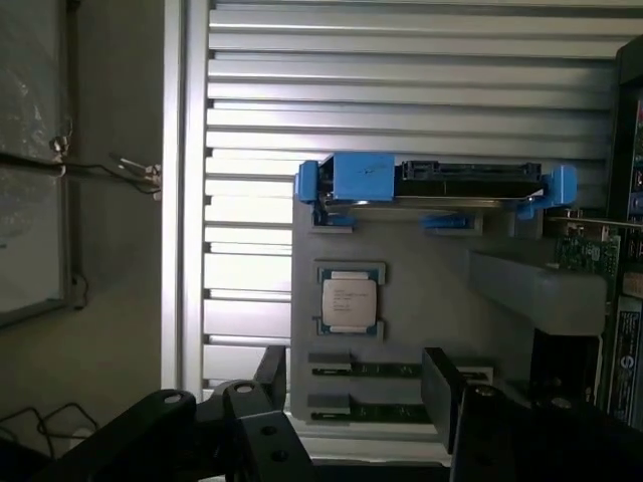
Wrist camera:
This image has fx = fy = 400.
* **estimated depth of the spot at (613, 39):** 31 centimetres.
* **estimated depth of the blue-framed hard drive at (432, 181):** 17 centimetres.
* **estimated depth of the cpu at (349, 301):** 31 centimetres.
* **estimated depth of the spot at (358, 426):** 33 centimetres.
